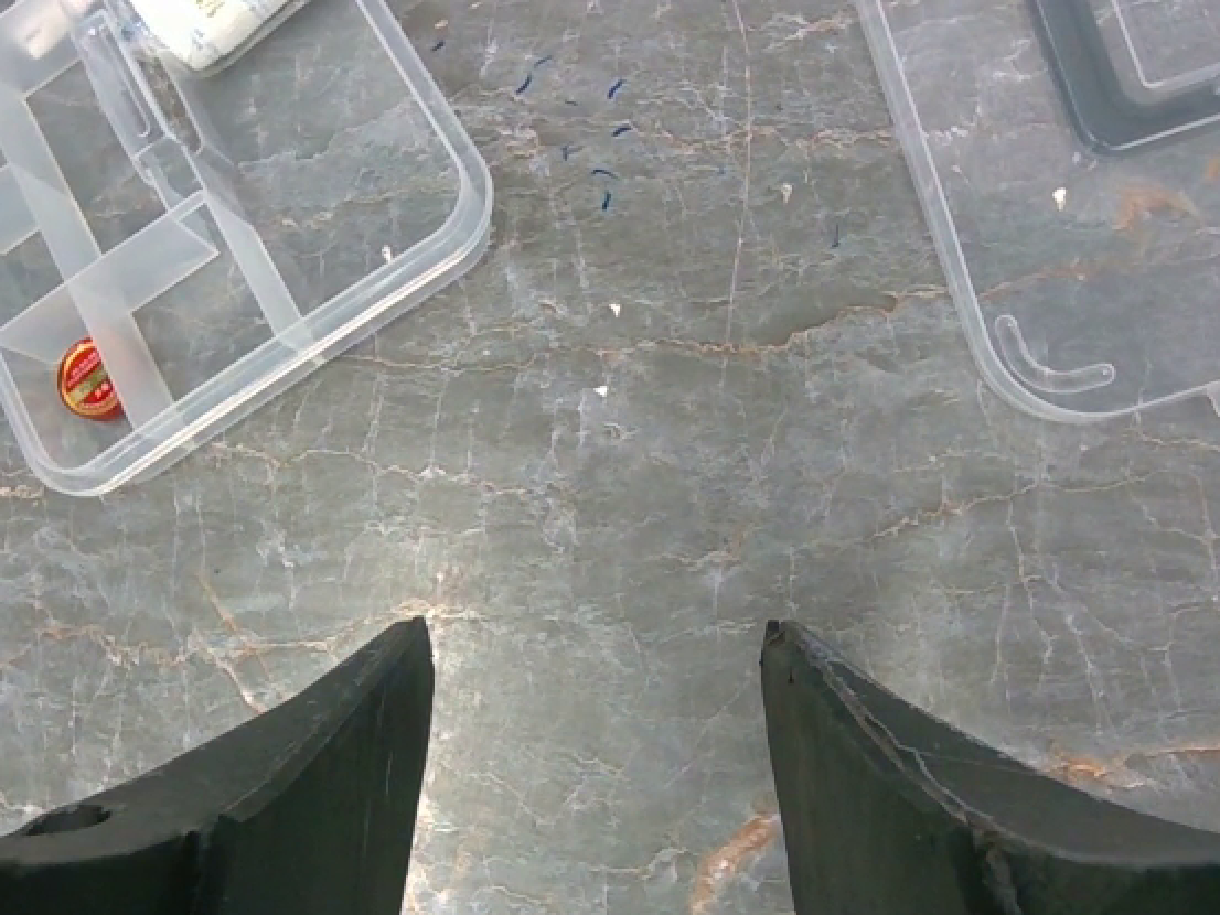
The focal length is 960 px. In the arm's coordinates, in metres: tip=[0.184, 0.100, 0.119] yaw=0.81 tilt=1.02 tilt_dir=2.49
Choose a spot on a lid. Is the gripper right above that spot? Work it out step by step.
Lid: pixel (1218, 199)
Where the gripper would land: (672, 642)
Error right in the image ≈ 0.144 m
Error up in the image ≈ 0.115 m
Image right, in the arm's axes = (cos(yaw), sin(yaw)) = (cos(0.81), sin(0.81)) = (0.689, 0.724)
Image up, in the arm's axes = (-sin(yaw), cos(yaw)) = (-0.724, 0.689)
Move = error right · image right + error up · image up = 0.144 · (0.689, 0.724) + 0.115 · (-0.724, 0.689) = (0.016, 0.183) m
Goal = tip + move = (0.184, 0.100) + (0.016, 0.183) = (0.200, 0.283) m
Length of the move = √(0.016² + 0.183²) = 0.184 m
Lined up (within 0.02 m)? 0.184 ≥ 0.02, so no
